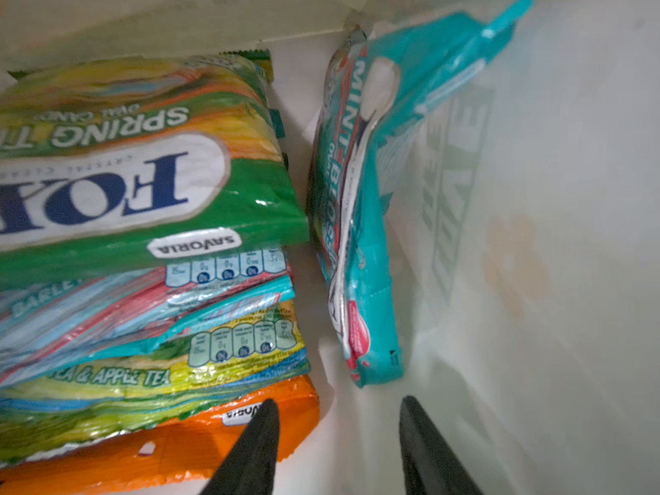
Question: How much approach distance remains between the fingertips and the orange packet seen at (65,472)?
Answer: 0.9 centimeters in the pointing direction.

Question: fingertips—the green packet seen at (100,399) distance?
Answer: About 10.5 centimeters straight-line.

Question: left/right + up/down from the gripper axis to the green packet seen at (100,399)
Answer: Move 10.1 centimeters left and 2.1 centimeters down.

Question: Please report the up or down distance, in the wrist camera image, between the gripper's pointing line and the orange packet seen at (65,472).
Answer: A correction of 4.7 centimeters down.

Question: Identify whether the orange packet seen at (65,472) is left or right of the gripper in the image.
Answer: From what I can see, left.

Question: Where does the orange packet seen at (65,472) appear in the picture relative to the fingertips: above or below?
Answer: The orange packet seen at (65,472) appears below the fingertips in the picture.

